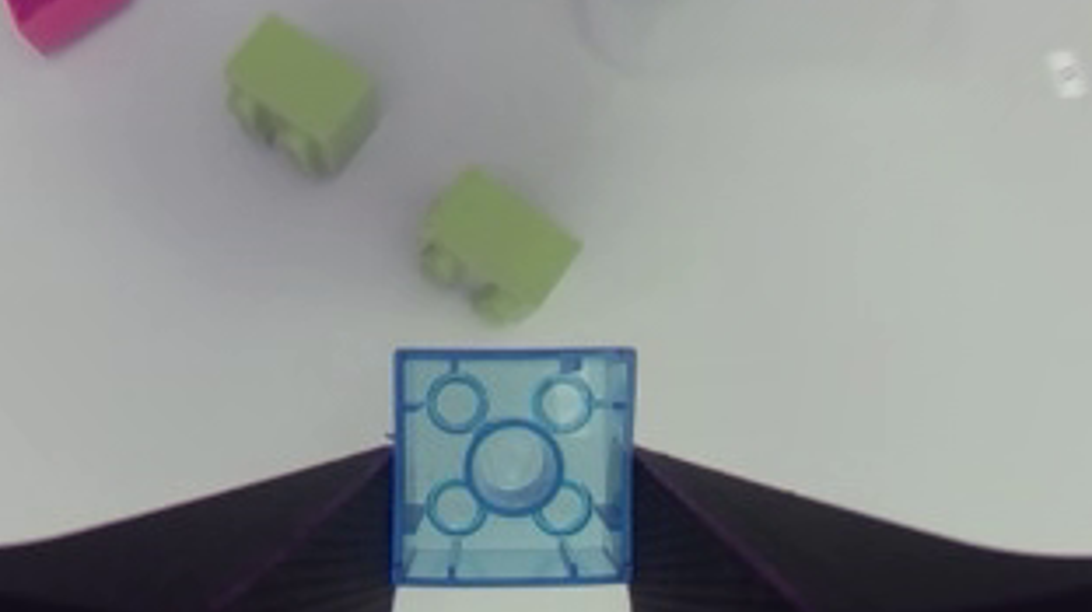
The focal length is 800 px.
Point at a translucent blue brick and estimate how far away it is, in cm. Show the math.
Position in the image: (512, 417)
Opposite edges: (514, 351), (514, 582)
Size in pixels = 582 - 351 = 231 px
Actual size ≈ 2.9 cm
Depth = focal length * actual size / size in pixels = 800 * 2.9 / 231 = 10.0 cm
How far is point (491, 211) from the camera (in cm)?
17.4
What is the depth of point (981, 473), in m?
0.213
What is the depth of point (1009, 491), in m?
0.213
